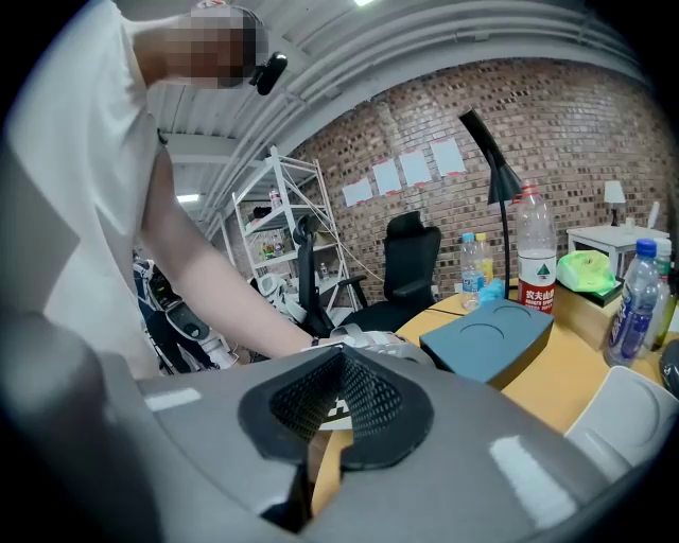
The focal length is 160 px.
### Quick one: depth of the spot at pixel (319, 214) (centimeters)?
Approx. 160.0 cm

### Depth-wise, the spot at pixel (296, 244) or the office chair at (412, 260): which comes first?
The office chair at (412, 260)

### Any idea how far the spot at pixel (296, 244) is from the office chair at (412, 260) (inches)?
Approx. 35.2 in

